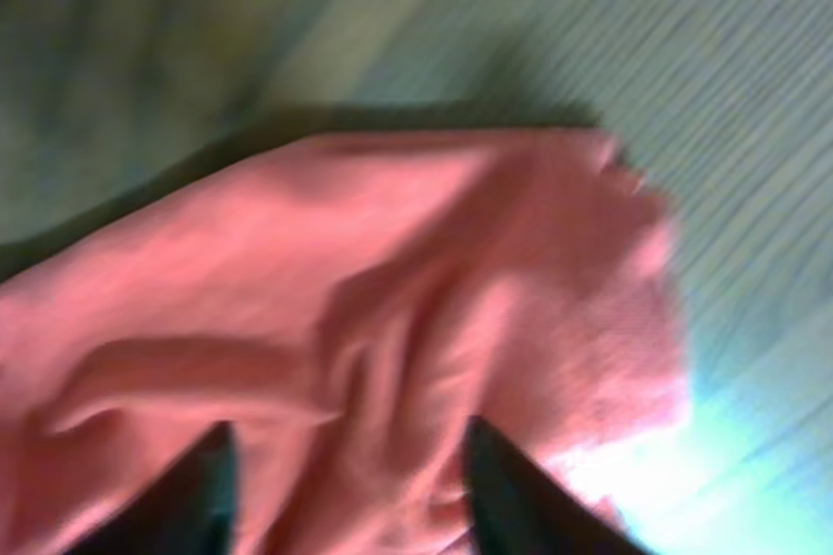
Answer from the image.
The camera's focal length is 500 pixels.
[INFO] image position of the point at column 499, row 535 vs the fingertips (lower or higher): lower
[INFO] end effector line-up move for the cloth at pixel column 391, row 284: 0.5in right and 0.4in up
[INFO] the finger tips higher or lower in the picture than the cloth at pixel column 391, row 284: lower
